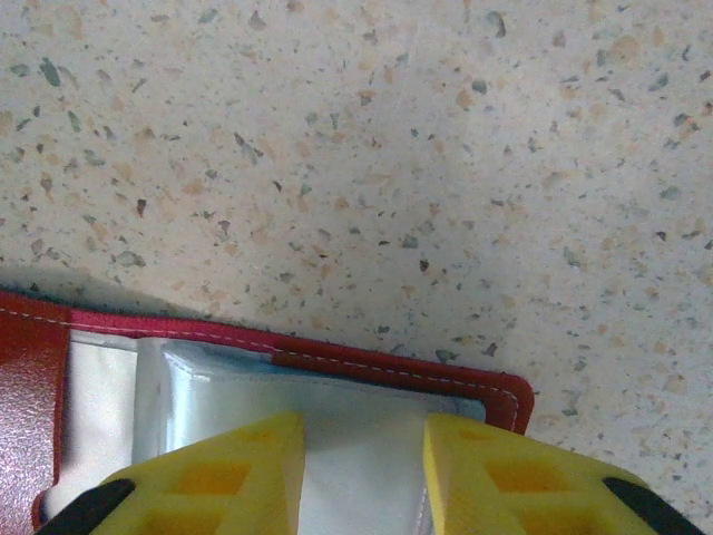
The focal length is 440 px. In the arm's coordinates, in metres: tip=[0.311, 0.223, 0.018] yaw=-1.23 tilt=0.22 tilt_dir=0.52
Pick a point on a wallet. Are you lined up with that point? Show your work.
Wallet: pixel (105, 392)
Going straight down, the gripper lands at: (364, 434)
Offset right in the picture ~ -0.059 m
Offset up in the picture ~ 0.007 m
Picture right, in the arm's axes = (cos(yaw), sin(yaw)) = (cos(-1.23), sin(-1.23)) = (0.334, -0.942)
Picture up, in the arm's axes = (-sin(yaw), cos(yaw)) = (0.942, 0.334)
Move = offset right * picture right + offset up * picture up = -0.059 * (0.334, -0.942) + 0.007 * (0.942, 0.334) = (-0.013, 0.058) m
Goal = tip + move = (0.311, 0.223) + (-0.013, 0.058) = (0.298, 0.281) m
Distance to move = sqrt((-0.013)**2 + 0.058**2) = 0.059 m
Lined up (within 0.02 m)? 0.059 >= 0.02, so no
